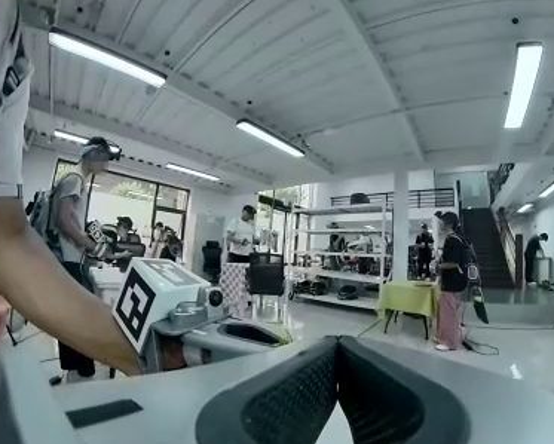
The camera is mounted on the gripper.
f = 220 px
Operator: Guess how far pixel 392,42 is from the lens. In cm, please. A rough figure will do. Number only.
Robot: 150
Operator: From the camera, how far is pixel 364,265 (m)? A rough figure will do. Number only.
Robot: 3.92
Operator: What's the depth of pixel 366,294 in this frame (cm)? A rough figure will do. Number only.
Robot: 395
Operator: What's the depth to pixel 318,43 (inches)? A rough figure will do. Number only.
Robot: 68
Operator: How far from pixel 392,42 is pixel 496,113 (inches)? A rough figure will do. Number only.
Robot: 69
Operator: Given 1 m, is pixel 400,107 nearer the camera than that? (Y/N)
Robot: N
